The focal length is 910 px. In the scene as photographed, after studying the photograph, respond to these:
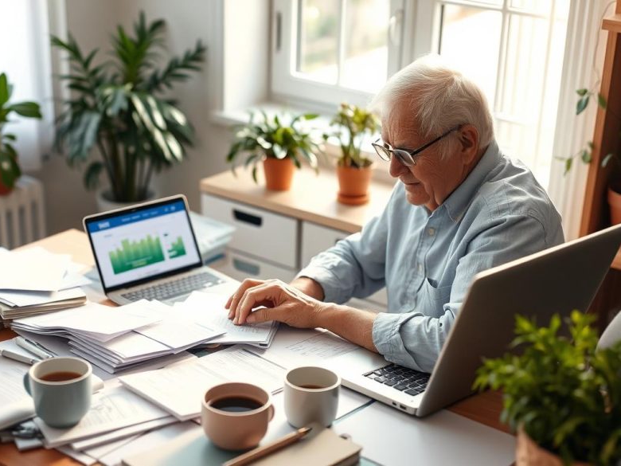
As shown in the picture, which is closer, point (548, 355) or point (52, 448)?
point (548, 355)

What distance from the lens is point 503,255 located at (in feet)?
5.82

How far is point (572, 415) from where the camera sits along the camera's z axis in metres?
1.10

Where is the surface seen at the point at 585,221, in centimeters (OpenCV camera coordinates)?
(73, -3, 242)

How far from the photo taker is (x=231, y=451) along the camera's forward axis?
141 cm

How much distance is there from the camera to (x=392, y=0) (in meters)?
3.11

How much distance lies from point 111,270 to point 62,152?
1629 millimetres

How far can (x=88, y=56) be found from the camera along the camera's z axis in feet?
10.6

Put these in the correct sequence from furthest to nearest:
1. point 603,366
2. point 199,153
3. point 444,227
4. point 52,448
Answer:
point 199,153, point 444,227, point 52,448, point 603,366

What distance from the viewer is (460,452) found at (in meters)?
1.46

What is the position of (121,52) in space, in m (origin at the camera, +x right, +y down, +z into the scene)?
(-0.69, -0.66, 3.32)

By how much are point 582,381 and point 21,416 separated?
880mm

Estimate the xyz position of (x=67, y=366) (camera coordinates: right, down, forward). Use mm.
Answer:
(-405, 222, 1505)

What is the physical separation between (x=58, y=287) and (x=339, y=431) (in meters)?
0.73

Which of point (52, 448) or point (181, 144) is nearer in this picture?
point (52, 448)

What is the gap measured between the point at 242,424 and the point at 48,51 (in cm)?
238

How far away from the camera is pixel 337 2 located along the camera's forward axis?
3321 millimetres

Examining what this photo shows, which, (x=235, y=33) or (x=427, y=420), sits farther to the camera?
(x=235, y=33)

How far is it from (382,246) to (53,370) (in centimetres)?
91

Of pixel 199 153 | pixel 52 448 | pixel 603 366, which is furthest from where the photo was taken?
pixel 199 153

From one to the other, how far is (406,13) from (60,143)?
1.37 meters

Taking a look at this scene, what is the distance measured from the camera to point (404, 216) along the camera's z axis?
211cm

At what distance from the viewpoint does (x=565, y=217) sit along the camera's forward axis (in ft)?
8.60
